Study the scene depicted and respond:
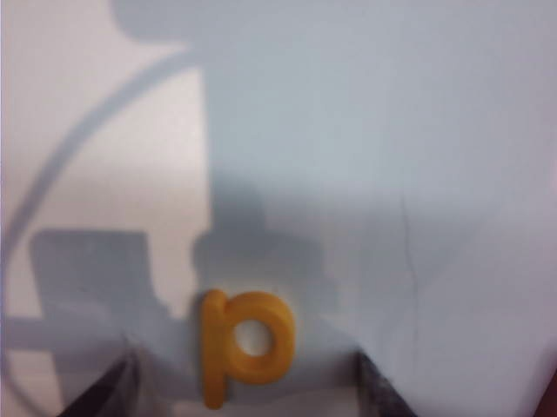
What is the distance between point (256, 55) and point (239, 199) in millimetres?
31

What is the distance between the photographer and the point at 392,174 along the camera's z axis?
85mm

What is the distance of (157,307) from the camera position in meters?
0.10

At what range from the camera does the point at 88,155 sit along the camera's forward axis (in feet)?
0.29

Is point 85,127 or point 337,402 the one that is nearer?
point 85,127

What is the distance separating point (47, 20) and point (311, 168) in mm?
61

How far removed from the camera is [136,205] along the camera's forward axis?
0.09m

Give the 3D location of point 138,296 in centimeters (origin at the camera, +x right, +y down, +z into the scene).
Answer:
(-3.6, 2.3, 10.0)

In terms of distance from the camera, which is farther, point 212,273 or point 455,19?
point 212,273

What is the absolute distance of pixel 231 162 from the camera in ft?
0.28

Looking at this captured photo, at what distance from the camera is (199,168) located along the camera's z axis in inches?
3.44

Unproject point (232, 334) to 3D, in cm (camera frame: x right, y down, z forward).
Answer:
(-1.2, 3.1, 9.7)

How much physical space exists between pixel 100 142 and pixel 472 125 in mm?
78

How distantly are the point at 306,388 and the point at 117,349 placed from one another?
0.168 feet

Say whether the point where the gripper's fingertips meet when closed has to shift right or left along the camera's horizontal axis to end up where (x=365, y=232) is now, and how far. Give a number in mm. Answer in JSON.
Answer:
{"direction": "right", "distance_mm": 28}

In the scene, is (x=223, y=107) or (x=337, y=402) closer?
(x=223, y=107)

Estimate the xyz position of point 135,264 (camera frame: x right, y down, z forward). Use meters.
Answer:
(-0.036, 0.014, 0.097)

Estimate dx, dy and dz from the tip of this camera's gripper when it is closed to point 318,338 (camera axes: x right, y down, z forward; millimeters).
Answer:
(18, -4, 5)

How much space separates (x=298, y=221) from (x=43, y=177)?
0.06 metres

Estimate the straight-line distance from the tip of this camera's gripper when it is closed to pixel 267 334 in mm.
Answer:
8

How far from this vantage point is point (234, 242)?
9.3cm

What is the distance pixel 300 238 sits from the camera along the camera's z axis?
0.301 feet

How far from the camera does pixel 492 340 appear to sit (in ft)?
0.32

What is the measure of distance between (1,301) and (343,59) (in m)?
0.10
